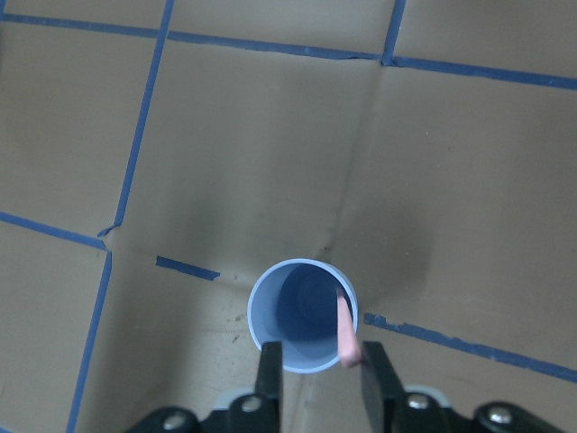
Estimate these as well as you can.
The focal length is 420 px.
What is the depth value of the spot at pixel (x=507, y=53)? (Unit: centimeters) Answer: Somewhere near 37.1 cm.
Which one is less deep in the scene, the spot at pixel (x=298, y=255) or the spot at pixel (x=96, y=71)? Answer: The spot at pixel (x=298, y=255).
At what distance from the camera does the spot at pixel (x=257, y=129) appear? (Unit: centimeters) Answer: Approximately 42.5 cm.
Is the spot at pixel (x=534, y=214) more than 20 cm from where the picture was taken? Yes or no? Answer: yes
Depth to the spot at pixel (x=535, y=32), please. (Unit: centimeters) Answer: 36.6 cm from the camera.
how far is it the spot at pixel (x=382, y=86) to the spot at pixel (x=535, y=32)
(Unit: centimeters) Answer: Estimated: 13.9 cm.
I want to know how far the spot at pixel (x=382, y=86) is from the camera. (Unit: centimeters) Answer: Roughly 39.6 cm from the viewpoint.
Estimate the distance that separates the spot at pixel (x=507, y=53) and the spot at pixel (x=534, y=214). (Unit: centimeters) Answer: I get 14.5 cm.
